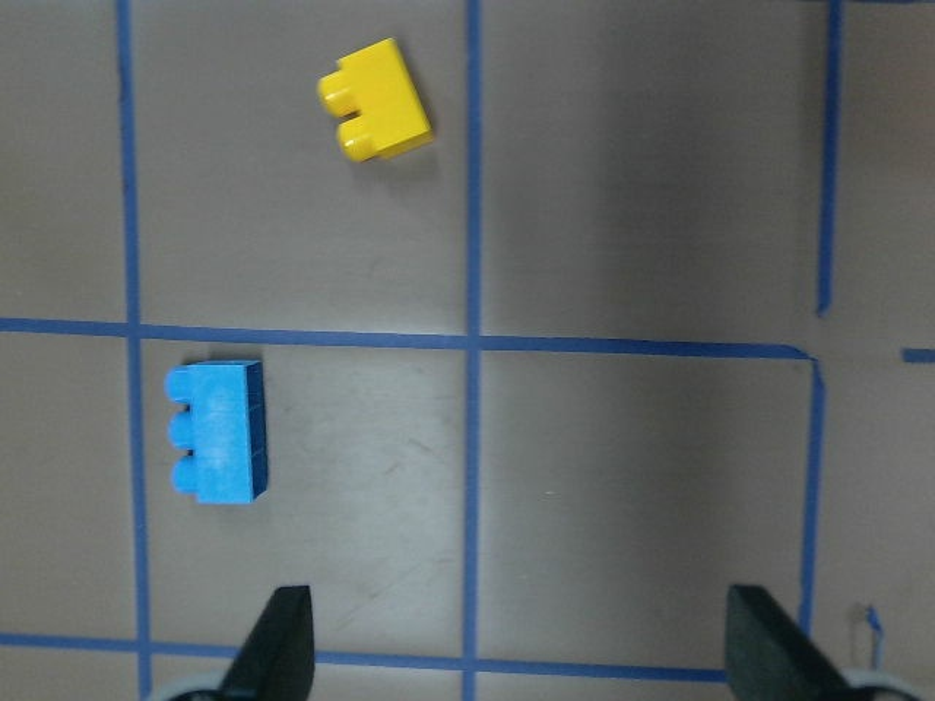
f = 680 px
Q: The yellow block at <371, 86>: offset from the fingertips, in the hand frame?
A: 7.8 cm to the left, 19.4 cm up, 29.1 cm forward
Q: Distance between end-effector fingertips and the blue block at <222, 427>?
A: approximately 34.2 cm
